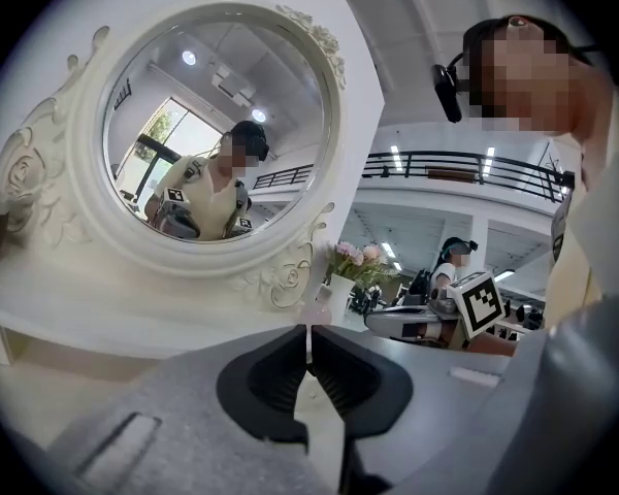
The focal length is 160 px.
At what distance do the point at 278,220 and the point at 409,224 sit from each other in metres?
3.251

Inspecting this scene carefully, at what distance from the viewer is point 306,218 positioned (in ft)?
1.177

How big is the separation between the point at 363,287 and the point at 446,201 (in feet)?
7.480

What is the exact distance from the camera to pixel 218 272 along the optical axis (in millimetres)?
237

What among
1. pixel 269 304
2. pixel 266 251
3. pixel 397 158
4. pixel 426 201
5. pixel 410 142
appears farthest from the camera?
pixel 410 142

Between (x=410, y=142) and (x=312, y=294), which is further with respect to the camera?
(x=410, y=142)

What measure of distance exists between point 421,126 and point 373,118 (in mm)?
3701

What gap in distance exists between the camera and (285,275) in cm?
34.2

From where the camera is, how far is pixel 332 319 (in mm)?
430

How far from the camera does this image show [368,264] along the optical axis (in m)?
0.442

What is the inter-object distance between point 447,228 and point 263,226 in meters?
3.111

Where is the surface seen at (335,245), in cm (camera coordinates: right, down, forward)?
(7.6, -0.5, 44.7)

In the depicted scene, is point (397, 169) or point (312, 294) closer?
point (312, 294)

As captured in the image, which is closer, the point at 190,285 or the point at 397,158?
the point at 190,285

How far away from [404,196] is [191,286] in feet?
8.916

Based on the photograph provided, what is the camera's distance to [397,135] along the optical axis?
3.147 m

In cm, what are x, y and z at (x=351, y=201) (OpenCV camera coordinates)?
(16.5, -18.2, 59.3)

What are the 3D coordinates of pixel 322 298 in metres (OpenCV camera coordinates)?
(0.031, 0.121, 0.356)

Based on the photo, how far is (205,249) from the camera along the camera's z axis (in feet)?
0.720

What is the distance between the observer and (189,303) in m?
0.215

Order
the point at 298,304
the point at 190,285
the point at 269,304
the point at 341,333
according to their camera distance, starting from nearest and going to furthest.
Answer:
the point at 341,333 → the point at 190,285 → the point at 269,304 → the point at 298,304

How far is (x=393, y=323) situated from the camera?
183 millimetres

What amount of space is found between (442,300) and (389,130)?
4642 millimetres
